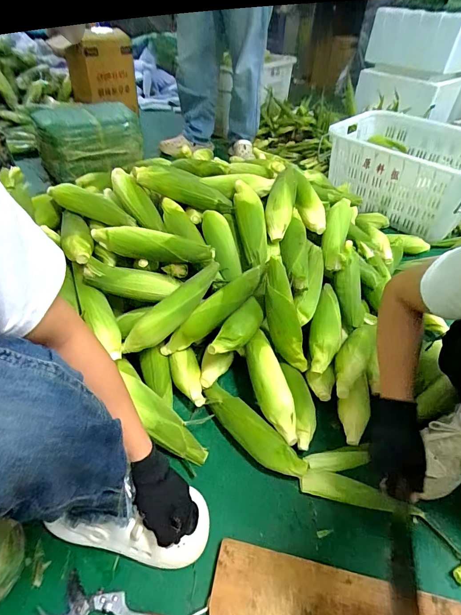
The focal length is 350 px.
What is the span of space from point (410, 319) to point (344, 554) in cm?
39.8

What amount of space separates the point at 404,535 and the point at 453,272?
0.44 metres

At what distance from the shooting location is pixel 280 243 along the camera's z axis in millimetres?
842

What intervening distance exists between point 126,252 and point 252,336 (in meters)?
0.33

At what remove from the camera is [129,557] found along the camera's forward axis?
0.53 metres

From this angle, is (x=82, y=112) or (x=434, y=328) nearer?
(x=434, y=328)

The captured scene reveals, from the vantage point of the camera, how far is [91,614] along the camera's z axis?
1.583 ft

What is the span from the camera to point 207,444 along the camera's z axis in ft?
2.23

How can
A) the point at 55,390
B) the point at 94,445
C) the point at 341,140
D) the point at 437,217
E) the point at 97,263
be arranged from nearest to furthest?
the point at 55,390
the point at 94,445
the point at 97,263
the point at 437,217
the point at 341,140

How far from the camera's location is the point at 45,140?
142.9 cm

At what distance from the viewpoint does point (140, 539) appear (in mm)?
495

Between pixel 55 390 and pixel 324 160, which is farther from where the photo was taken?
pixel 324 160

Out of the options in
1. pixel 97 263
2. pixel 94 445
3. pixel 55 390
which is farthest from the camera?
pixel 97 263

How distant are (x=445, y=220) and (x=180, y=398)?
1.13 m

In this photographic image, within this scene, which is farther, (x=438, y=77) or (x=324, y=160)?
(x=438, y=77)

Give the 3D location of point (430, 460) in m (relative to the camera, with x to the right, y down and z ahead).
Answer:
(0.376, 0.288, 0.648)

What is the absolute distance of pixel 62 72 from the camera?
2.04 meters

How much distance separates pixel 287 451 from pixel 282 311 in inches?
10.52

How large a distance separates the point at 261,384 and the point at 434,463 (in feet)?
1.15

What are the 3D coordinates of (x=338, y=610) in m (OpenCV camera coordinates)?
(0.157, 0.438, 0.498)

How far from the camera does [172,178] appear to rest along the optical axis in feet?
2.71

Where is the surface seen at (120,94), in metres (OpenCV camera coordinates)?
(-0.664, -1.282, 2.088)

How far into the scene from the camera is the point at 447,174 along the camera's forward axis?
1.14 meters
